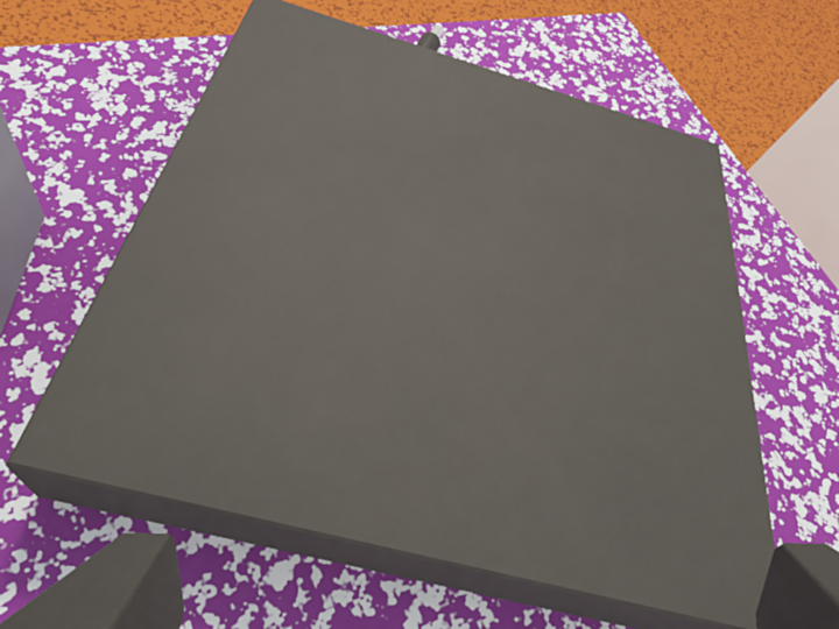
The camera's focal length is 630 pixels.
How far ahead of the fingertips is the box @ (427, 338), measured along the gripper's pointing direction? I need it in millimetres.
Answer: 104
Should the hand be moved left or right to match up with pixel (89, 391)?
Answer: left
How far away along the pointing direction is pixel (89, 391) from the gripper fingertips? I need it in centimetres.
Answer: 7.1
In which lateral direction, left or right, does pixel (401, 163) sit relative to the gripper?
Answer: left
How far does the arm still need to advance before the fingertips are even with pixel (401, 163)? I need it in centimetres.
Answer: 15.6
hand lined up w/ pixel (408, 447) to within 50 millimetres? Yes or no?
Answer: Yes.
